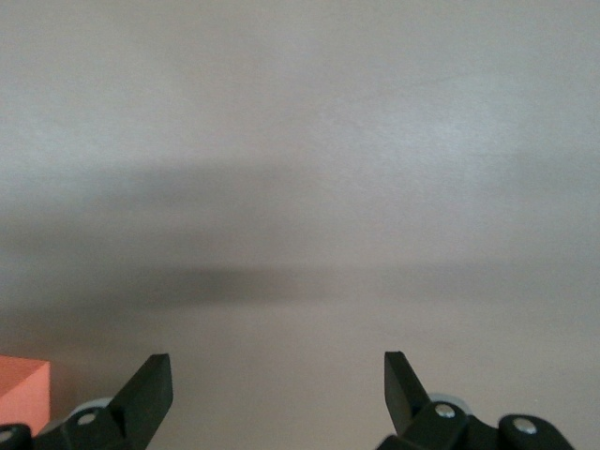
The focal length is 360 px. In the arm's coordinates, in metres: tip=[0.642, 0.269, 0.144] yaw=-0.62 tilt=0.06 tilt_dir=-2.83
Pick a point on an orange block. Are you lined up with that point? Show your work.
Orange block: pixel (23, 377)
Spot straight below the gripper: (293, 268)
Gap right in the picture: about -0.227 m
Gap up in the picture: about -0.086 m
Picture right, in the arm's axes = (cos(yaw), sin(yaw)) = (cos(-0.62), sin(-0.62)) = (0.814, -0.581)
Picture up, in the arm's axes = (-sin(yaw), cos(yaw)) = (0.581, 0.814)
Move = gap right * picture right + gap up * picture up = -0.227 * (0.814, -0.581) + (-0.086) * (0.581, 0.814) = (-0.235, 0.062) m
New position = tip + move = (0.642, 0.269) + (-0.235, 0.062) = (0.407, 0.331) m
Distance to move = sqrt((-0.235)^2 + 0.062^2) = 0.243 m
Lined up (within 0.02 m)? 0.243 >= 0.02, so no
